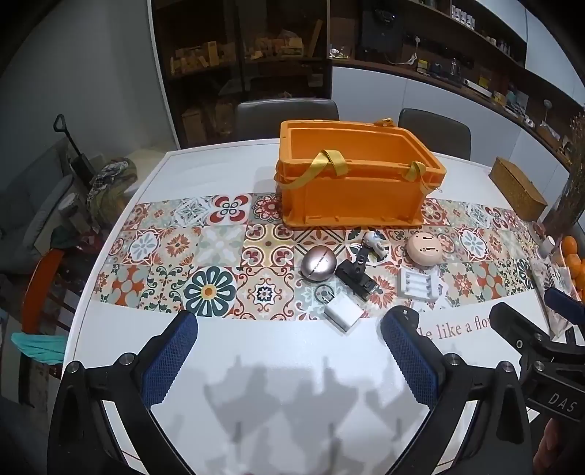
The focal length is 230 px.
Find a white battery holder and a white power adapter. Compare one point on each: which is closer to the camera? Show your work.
White battery holder: at (417, 286), depth: about 33.0 cm
White power adapter: at (342, 309), depth: about 29.8 cm
Depths: 29.8 < 33.0
Closer to the camera: white power adapter
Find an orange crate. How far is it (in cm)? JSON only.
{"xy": [374, 193], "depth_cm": 36.1}
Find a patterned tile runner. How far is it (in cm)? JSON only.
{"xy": [210, 256], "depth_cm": 38.9}
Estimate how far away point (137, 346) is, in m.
0.279
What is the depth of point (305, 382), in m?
0.258
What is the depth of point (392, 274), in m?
0.356
